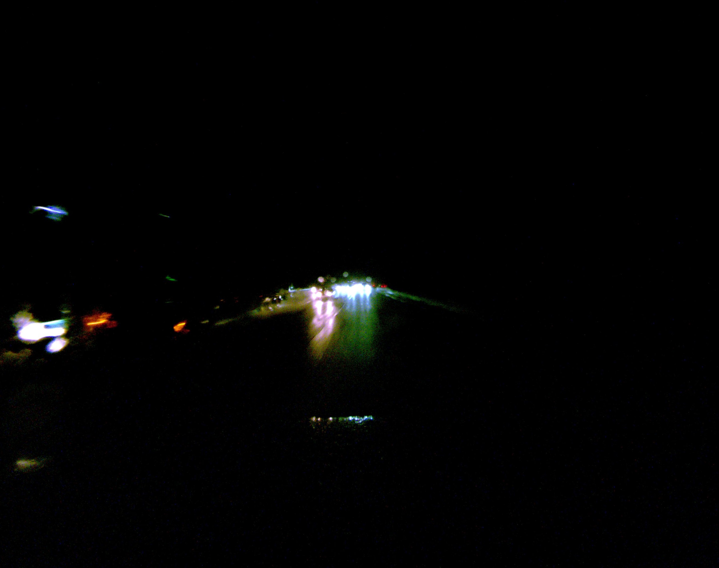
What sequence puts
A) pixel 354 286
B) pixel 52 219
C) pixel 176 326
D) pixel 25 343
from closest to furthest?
1. pixel 25 343
2. pixel 52 219
3. pixel 176 326
4. pixel 354 286

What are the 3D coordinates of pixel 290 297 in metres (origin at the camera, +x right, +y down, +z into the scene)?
(-6.02, 0.92, 21.40)

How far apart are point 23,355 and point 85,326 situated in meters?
1.13

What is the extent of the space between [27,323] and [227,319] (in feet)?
21.9

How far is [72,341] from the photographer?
536 cm

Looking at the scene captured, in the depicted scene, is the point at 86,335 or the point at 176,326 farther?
the point at 176,326

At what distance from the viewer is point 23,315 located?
536cm

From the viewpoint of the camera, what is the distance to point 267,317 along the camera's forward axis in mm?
14297

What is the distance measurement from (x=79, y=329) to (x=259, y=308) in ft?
31.2

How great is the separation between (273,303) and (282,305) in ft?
5.13

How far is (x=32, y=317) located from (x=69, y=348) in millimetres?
912

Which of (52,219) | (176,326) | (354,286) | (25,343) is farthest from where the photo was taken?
(354,286)

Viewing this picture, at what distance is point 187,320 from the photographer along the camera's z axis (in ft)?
28.7

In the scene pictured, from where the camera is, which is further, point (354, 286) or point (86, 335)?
point (354, 286)

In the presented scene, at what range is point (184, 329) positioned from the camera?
28.1 ft

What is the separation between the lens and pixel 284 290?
19571 mm

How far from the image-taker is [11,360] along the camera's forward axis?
16.9 feet

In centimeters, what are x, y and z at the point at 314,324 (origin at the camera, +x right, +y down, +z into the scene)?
(-199, 162, 1083)

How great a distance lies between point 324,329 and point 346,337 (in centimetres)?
168

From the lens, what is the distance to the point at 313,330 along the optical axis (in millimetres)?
9654

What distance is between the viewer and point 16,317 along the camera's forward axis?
18.0 feet

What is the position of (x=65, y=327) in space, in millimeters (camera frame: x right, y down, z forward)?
(-6235, 853, 5319)
